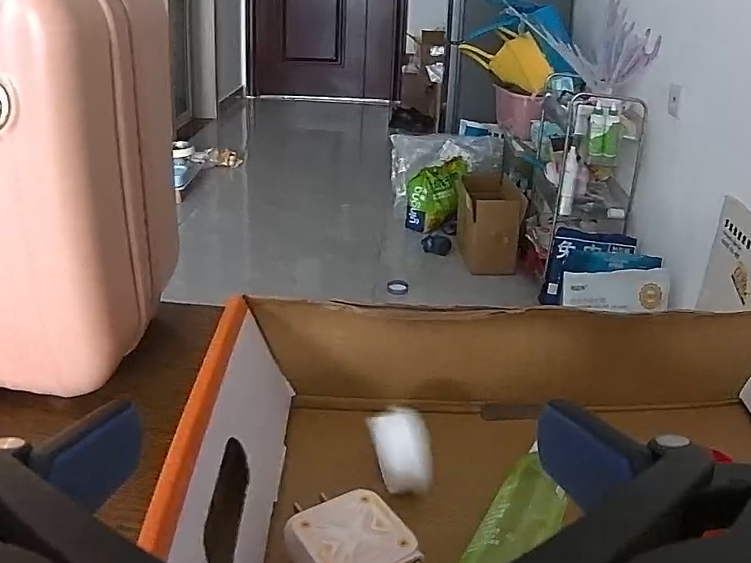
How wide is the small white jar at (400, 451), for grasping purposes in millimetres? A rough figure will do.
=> 28 millimetres
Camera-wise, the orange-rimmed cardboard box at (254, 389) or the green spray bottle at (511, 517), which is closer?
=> The green spray bottle
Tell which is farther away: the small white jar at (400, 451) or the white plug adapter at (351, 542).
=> The small white jar
